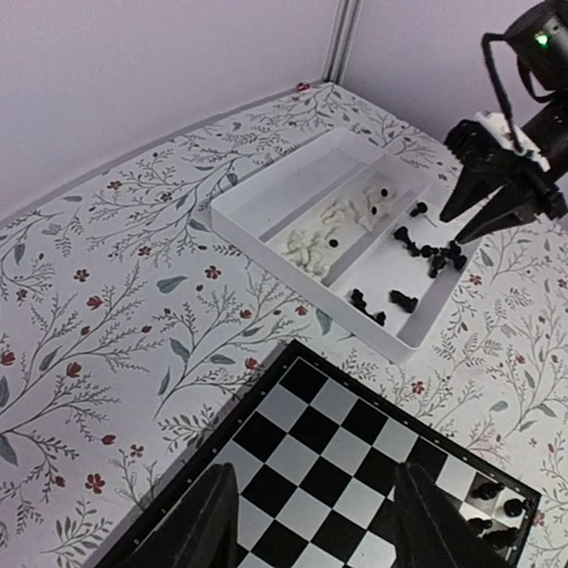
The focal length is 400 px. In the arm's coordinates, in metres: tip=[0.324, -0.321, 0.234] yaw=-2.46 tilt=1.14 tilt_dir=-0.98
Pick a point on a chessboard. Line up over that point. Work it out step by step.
Chessboard: at (314, 444)
Where the gripper would land: (259, 529)
Gap right in the image ≈ 0.040 m
Gap up in the image ≈ 0.072 m
Image right, in the arm's axes = (cos(yaw), sin(yaw)) = (cos(-2.46), sin(-2.46)) = (-0.777, -0.630)
Image up, in the arm's axes = (-sin(yaw), cos(yaw)) = (0.630, -0.777)
Move = gap right × image right + gap up × image up = 0.040 × (-0.777, -0.630) + 0.072 × (0.630, -0.777) = (0.014, -0.081) m
Goal = tip + move = (0.324, -0.321) + (0.014, -0.081) = (0.338, -0.402) m
Length of the move = √(0.014² + (-0.081)²) = 0.082 m
Lined up already (within 0.02 m)? 0.082 ≥ 0.02, so no
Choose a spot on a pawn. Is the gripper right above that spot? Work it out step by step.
Pawn: at (488, 490)
Where the gripper would land: (259, 529)
Gap right in the image ≈ 0.193 m
Gap up in the image ≈ 0.027 m
Image right, in the arm's axes = (cos(yaw), sin(yaw)) = (cos(-2.46), sin(-2.46)) = (-0.777, -0.630)
Image up, in the arm's axes = (-sin(yaw), cos(yaw)) = (0.630, -0.777)
Move = gap right × image right + gap up × image up = 0.193 × (-0.777, -0.630) + 0.027 × (0.630, -0.777) = (-0.133, -0.143) m
Goal = tip + move = (0.324, -0.321) + (-0.133, -0.143) = (0.191, -0.464) m
Length of the move = √((-0.133)² + (-0.143)²) = 0.195 m
Lined up (within 0.02 m)? 0.195 ≥ 0.02, so no
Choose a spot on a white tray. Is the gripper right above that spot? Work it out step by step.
White tray: at (256, 213)
Where the gripper would land: (259, 529)
Gap right in the image ≈ -0.029 m
Gap up in the image ≈ 0.335 m
Image right, in the arm's axes = (cos(yaw), sin(yaw)) = (cos(-2.46), sin(-2.46)) = (-0.777, -0.630)
Image up, in the arm's axes = (-sin(yaw), cos(yaw)) = (0.630, -0.777)
Move = gap right × image right + gap up × image up = -0.029 × (-0.777, -0.630) + 0.335 × (0.630, -0.777) = (0.234, -0.242) m
Goal = tip + move = (0.324, -0.321) + (0.234, -0.242) = (0.558, -0.563) m
Length of the move = √(0.234² + (-0.242)²) = 0.337 m
Lined up (within 0.02 m)? 0.337 ≥ 0.02, so no
